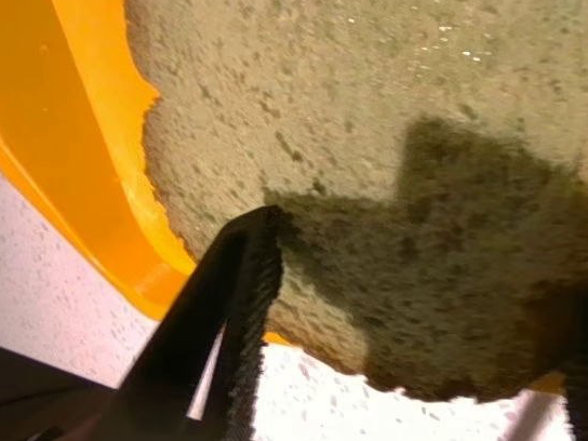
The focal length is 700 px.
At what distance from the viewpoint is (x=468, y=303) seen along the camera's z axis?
0.335ft

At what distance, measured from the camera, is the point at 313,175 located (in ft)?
0.36

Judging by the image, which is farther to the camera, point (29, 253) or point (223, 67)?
point (29, 253)

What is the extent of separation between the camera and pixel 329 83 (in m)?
0.10

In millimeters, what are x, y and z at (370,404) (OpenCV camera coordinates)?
(20, 48, 179)

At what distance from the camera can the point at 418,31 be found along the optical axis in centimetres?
9.4

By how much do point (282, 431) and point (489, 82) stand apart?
0.512ft

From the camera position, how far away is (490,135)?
0.09 meters

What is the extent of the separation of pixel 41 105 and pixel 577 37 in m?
0.18

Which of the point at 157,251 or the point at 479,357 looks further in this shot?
the point at 157,251

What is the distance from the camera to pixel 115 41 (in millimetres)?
206

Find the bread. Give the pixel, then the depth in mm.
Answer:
[430,101], 96 mm

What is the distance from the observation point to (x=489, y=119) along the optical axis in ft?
0.30

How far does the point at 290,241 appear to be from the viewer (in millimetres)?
118

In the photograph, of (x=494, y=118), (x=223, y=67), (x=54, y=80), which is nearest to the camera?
(x=494, y=118)

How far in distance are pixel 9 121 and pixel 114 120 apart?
0.100 ft

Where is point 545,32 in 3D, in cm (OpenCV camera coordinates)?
(3.1, -2.3, 8.5)
